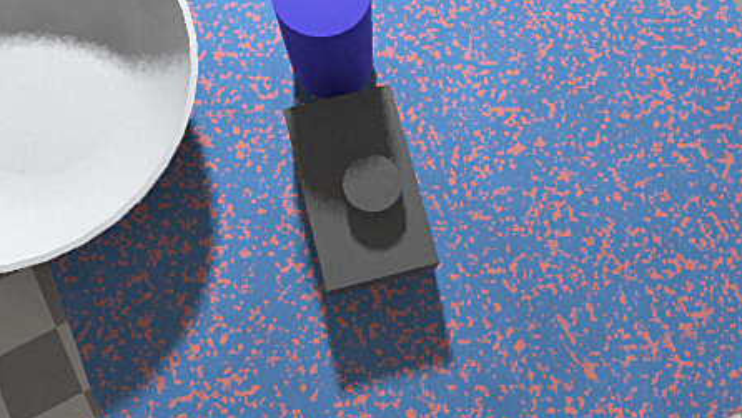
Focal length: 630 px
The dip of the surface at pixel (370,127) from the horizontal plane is 0 degrees.
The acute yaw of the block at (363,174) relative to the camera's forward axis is 11 degrees.
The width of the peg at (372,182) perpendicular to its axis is 1 inch.
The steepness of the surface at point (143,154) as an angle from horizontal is 37 degrees.
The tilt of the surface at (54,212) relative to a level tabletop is 31 degrees.
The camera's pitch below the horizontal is 78 degrees.
